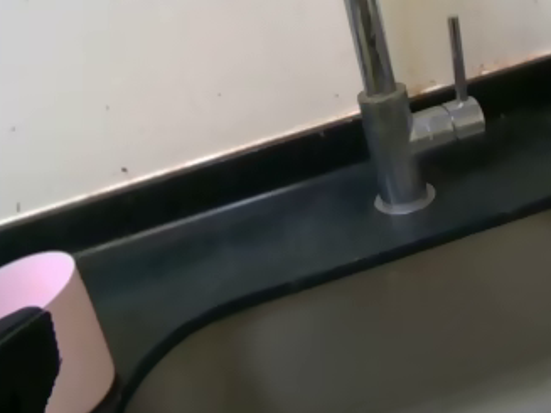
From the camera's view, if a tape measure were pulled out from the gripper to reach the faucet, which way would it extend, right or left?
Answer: right
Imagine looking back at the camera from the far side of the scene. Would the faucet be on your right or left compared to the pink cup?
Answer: left
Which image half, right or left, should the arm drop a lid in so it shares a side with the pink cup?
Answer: left
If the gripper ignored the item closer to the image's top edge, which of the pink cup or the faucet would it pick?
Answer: the pink cup
